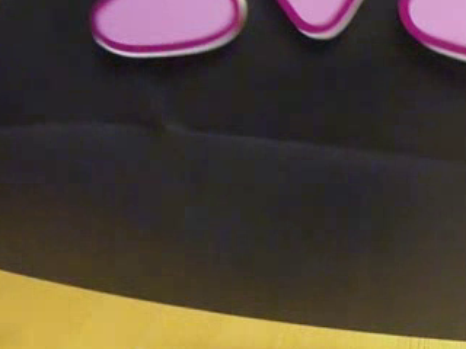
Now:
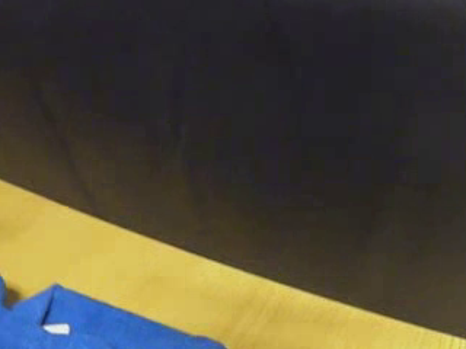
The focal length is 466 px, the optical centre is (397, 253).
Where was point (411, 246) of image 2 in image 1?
[374, 288]
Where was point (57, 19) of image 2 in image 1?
[81, 169]
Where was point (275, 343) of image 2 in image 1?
out of view
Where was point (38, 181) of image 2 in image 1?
[82, 278]
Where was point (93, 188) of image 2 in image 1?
[135, 279]
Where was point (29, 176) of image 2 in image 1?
[73, 275]
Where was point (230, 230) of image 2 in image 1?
[250, 295]
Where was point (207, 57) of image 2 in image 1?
[213, 195]
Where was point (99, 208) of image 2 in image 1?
[142, 292]
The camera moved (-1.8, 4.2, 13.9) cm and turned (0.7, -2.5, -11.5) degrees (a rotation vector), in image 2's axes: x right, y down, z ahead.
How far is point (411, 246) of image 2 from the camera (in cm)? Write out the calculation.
Same point in image 1: (374, 288)
Lens distortion: too large to triangulate
Estimated depth ≈ 26.5 cm
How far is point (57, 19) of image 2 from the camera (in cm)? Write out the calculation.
Same point in image 1: (81, 169)
Lens distortion: too large to triangulate
Estimated depth ≈ 20.3 cm
